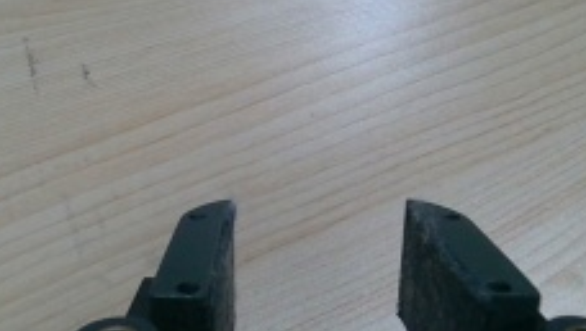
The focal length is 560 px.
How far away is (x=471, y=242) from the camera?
8.8cm

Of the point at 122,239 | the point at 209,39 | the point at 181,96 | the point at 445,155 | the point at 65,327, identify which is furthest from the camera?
the point at 209,39

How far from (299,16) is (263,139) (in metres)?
0.078

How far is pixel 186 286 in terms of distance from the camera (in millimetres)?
77

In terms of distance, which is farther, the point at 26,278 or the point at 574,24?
the point at 574,24

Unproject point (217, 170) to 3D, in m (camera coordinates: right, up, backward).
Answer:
(-0.027, -0.002, -0.196)

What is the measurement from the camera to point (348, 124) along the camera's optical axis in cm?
21.0

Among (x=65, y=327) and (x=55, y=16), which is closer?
(x=65, y=327)

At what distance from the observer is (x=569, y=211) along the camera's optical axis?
183 millimetres

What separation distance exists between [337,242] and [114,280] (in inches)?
2.76

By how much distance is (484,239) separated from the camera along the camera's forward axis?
0.089m

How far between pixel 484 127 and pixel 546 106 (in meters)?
0.027

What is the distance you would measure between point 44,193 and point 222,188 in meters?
0.062

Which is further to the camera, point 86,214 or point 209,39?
point 209,39

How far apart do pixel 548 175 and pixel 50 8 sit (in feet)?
0.743

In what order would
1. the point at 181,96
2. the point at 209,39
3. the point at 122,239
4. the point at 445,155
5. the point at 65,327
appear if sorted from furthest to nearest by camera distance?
the point at 209,39 → the point at 181,96 → the point at 445,155 → the point at 122,239 → the point at 65,327

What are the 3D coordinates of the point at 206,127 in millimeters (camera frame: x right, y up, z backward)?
(-33, 14, -210)

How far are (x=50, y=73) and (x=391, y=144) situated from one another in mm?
144

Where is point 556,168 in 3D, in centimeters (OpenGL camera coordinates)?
(8.9, -0.1, -19.5)

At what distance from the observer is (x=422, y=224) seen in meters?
0.097

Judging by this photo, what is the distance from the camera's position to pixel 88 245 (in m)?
0.175

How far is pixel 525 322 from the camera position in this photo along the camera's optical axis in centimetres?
7.3

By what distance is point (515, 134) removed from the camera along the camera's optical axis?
0.206 meters
